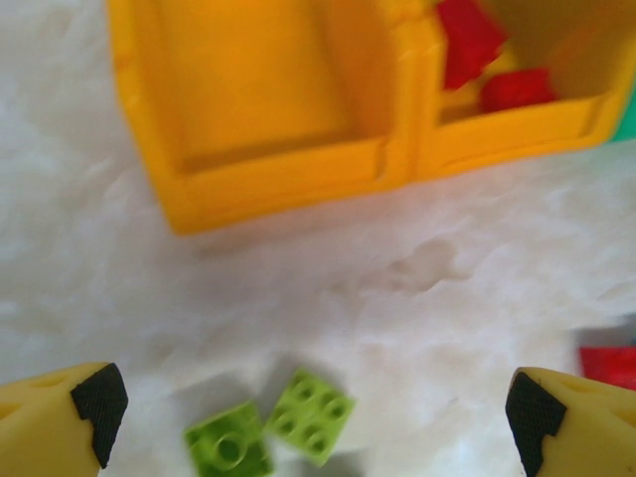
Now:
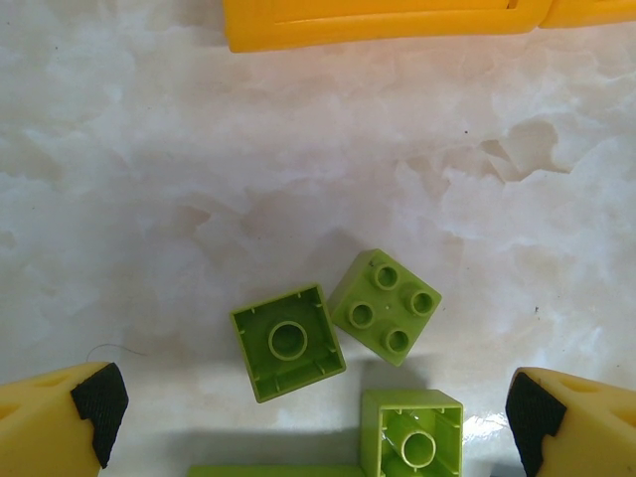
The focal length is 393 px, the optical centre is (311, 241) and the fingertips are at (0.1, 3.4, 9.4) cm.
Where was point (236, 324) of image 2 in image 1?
[188, 441]
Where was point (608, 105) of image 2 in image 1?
[495, 220]
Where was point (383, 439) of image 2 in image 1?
out of view
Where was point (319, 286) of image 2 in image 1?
[252, 404]
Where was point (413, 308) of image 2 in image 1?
[332, 413]
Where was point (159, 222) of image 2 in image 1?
[135, 357]
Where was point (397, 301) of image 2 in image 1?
[318, 409]
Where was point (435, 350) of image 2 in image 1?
[366, 445]
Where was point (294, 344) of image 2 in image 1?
[235, 454]
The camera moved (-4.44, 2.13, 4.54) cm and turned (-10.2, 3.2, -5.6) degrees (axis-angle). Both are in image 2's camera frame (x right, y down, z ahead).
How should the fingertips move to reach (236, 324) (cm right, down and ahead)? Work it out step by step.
Same point in image 1: (188, 441)
Lens distortion: small
Corrected for the turn = (188, 441) rotated by (10.2, -3.2, 5.6) degrees = (158, 350)
Disparity in x = 158 - 236 = -78 px
Pixels from centre = 158 - 311 = -153 px
Depth = (focal length * move right - pixels from centre * move ahead) / disparity = (393 * (-4.44) - (-153) * 4.54) / (-78) = (-1744.92 - (-694.62)) / (-78) = -1050.3 / (-78) = 13.5 cm
Right of the camera = (x - centre x) * depth / focal length = (236 - 311) * 13.5 / 393 = -2.6 cm
Down from the camera = (y - centre y) * depth / focal length = (324 - 241) * 13.5 / 393 = 2.9 cm
From the fingertips = (right, down, depth) - fingertips = (-2.6, 2.9, 13.5) - (0.1, 3.4, 9.4) = (-2.7, -0.5, 4.1) cm
Would closing now pinch that exact spot? no
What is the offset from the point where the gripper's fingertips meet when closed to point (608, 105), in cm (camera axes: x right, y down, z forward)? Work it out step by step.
Same point in image 1: (495, 220)
Lens distortion: small
Corrected for the turn = (495, 220) rotated by (10.2, -3.2, 5.6) degrees = (477, 167)
Disparity in x = 477 - 608 = -131 px
Pixels from centre = 477 - 311 = 166 px
Depth = (focal length * move right - pixels from centre * move ahead) / disparity = (393 * (-4.44) - 166 * 4.54) / (-131) = (-1744.92 - 753.64) / (-131) = -2498.56 / (-131) = 19.1 cm
Right of the camera: about 14.7 cm
Down from the camera: about -6.7 cm
From the fingertips = (right, down, depth) - fingertips = (14.7, -6.7, 19.1) - (0.1, 3.4, 9.4) = (14.6, -10.1, 9.7) cm
Would closing now pinch that exact spot? no
